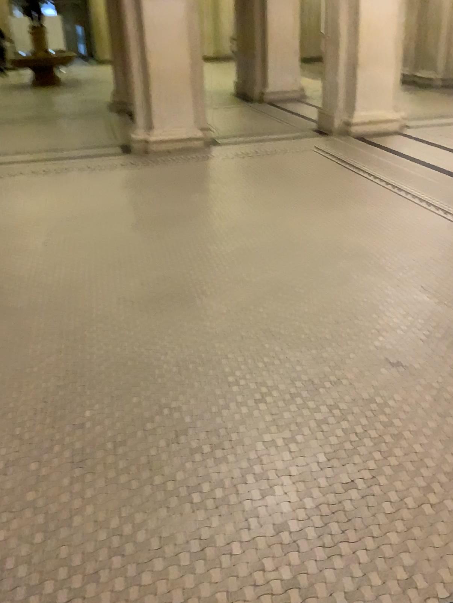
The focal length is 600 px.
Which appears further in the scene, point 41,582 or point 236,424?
point 236,424

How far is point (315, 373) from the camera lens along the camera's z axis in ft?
8.81

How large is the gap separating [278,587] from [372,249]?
2746 millimetres

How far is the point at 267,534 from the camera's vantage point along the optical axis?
187cm

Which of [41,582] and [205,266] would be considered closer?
[41,582]

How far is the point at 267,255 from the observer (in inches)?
158

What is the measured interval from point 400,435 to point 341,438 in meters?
0.22

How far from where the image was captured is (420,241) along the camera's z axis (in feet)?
13.6

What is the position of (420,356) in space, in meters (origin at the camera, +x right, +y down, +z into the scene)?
(0.89, 0.25, 2.78)

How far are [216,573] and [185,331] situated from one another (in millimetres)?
1491

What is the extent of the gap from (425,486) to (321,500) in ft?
1.18

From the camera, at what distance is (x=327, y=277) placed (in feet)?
11.9

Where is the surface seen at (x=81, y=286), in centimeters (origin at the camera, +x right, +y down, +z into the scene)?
(-89, -9, 369)

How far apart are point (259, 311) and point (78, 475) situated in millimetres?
1430

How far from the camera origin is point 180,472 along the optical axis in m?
2.14

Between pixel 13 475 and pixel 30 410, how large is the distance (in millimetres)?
405

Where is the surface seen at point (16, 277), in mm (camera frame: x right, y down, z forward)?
(-1355, -153, 3865)

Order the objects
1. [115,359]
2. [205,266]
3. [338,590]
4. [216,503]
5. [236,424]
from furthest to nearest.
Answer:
[205,266]
[115,359]
[236,424]
[216,503]
[338,590]

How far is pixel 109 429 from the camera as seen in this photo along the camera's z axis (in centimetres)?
238

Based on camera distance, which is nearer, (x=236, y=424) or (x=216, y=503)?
(x=216, y=503)

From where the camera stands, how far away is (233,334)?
3.04m

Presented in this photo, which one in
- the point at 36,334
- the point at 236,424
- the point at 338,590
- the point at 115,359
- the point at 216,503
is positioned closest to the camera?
the point at 338,590

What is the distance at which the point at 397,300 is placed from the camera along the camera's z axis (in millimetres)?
3318
